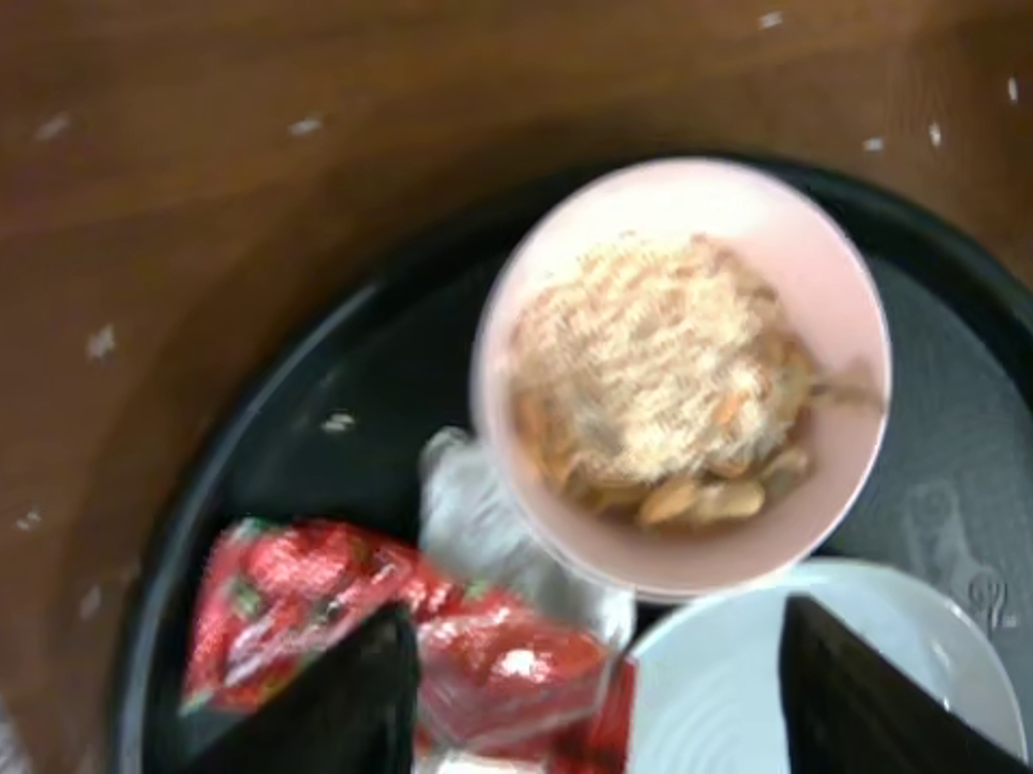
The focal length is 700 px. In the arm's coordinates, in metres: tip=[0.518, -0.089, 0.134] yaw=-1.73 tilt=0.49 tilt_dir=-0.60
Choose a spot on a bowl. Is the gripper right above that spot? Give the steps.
Bowl: pixel (666, 375)
Spot straight below the gripper: (520, 503)
Offset right in the picture: about 0.045 m
Offset up in the picture: about 0.036 m
Picture right, in the arm's axes = (cos(yaw), sin(yaw)) = (cos(-1.73), sin(-1.73)) = (-0.159, -0.987)
Picture up, in the arm's axes = (-sin(yaw), cos(yaw)) = (0.987, -0.159)
Move = offset right * picture right + offset up * picture up = 0.045 * (-0.159, -0.987) + 0.036 * (0.987, -0.159) = (0.028, -0.050) m
Target = tip + move = (0.518, -0.089) + (0.028, -0.050) = (0.546, -0.139) m
Length of the move = sqrt(0.028^2 + (-0.050)^2) = 0.057 m
Lined up (within 0.02 m)? 0.057 >= 0.02, so no
